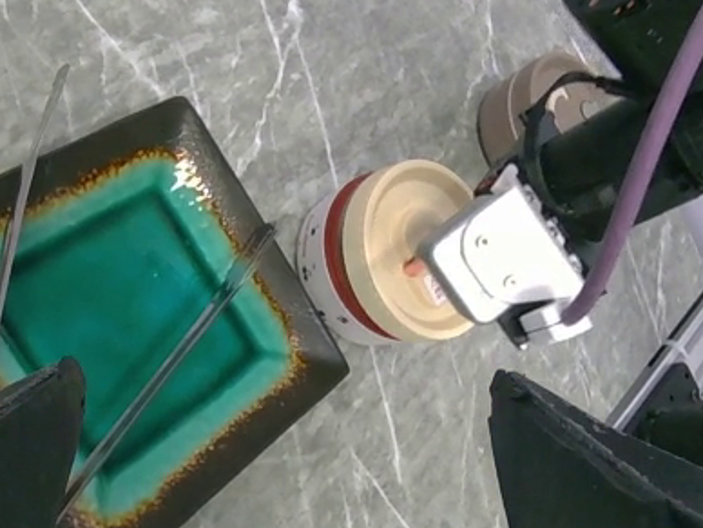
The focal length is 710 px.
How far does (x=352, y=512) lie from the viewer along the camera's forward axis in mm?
463

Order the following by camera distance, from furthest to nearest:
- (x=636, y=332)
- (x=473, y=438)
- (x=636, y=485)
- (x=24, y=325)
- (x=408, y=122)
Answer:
(x=636, y=332), (x=408, y=122), (x=473, y=438), (x=24, y=325), (x=636, y=485)

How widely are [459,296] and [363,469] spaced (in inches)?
9.10

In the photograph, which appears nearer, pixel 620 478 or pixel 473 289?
pixel 620 478

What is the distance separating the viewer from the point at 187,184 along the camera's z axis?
0.428 metres

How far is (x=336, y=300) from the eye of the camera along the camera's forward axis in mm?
449

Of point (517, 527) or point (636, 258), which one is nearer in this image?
point (517, 527)

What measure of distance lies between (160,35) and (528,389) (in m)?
0.406

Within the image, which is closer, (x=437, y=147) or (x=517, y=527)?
(x=517, y=527)

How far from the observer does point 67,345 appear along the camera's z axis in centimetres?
37.0

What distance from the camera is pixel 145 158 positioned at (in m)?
0.414

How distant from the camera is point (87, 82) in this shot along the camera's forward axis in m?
0.424

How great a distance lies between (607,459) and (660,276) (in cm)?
71.6

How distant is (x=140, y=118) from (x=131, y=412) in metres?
0.168

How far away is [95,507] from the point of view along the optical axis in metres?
0.353

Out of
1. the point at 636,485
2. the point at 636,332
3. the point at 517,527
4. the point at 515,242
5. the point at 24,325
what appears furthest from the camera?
the point at 636,332

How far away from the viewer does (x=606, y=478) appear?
0.301 feet

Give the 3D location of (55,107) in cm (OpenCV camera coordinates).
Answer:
(-17.3, -9.1, 40.8)

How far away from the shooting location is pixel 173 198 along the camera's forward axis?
1.391 feet

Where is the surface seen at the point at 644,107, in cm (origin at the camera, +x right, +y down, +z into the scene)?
(12.6, -6.7, 31.6)

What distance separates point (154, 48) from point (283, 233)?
0.146 meters

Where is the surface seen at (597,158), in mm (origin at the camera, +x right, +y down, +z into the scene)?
(110, -47, 325)

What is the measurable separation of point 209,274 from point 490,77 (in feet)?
1.173
